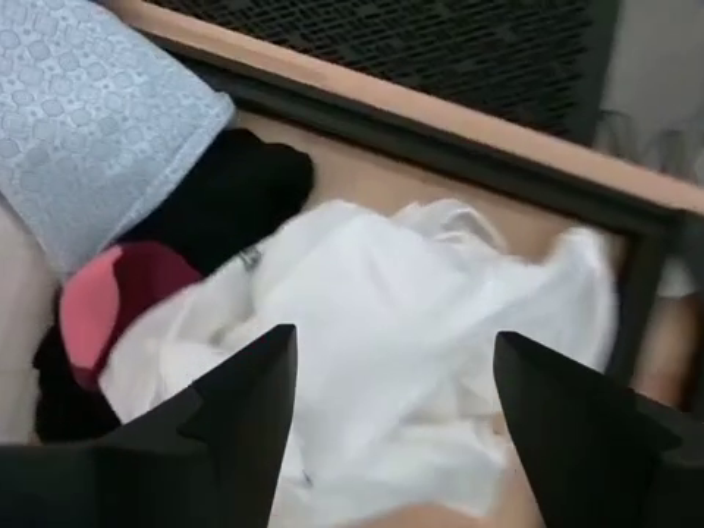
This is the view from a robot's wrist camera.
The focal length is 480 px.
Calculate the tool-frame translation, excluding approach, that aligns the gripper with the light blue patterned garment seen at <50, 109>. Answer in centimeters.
left: 13.2, up: 4.8
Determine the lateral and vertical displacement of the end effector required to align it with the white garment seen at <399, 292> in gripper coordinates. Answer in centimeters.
right: 1.0, down: 2.9
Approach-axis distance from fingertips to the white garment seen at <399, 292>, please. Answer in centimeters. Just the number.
9.8
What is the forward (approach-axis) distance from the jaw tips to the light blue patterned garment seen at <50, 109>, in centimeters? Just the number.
10.4
